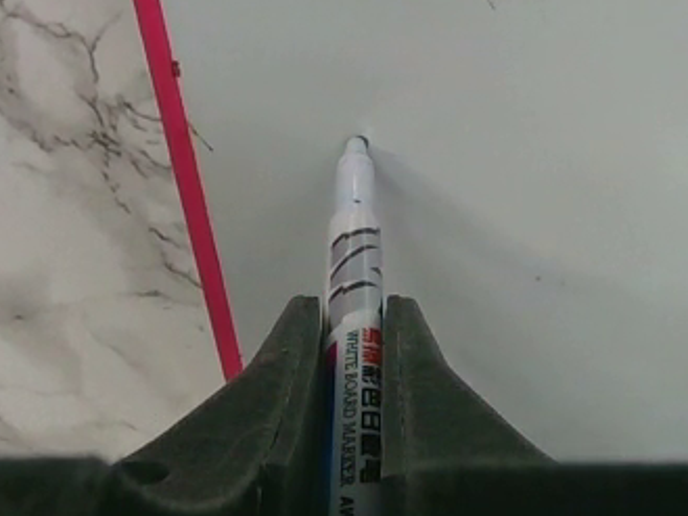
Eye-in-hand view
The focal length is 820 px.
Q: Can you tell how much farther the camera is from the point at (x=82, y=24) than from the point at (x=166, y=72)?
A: It's 13.6 cm farther away.
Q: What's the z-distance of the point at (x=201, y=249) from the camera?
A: I'd estimate 19.7 cm.
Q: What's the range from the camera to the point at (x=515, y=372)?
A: 20.1 cm or so.
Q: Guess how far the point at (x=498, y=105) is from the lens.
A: Close to 16.2 cm.
